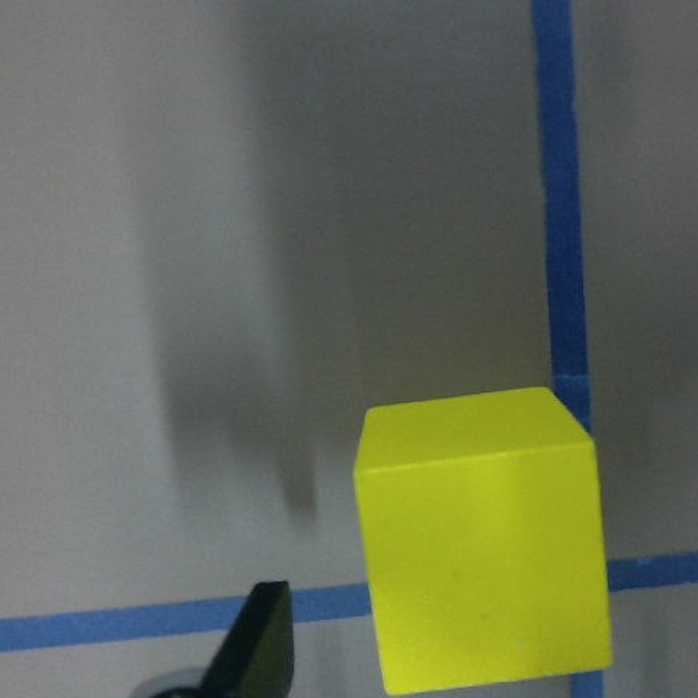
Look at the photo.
What's the fingertip-to-target distance if the target is the block at (480, 500), in millimetres? A rough figure will do. -> 35
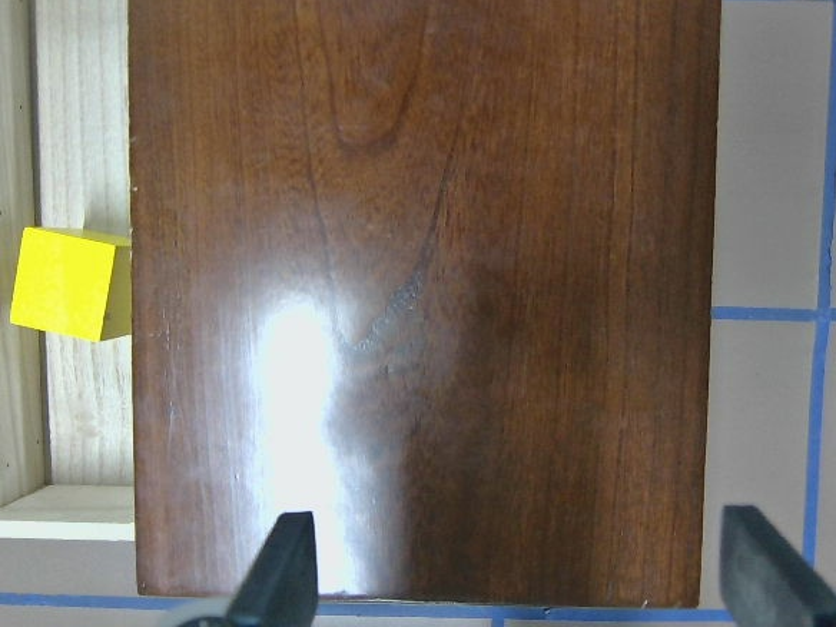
What's the fingertip-to-target distance if the target is the block at (72, 291), in millimetres? A rough figure will do. -> 275
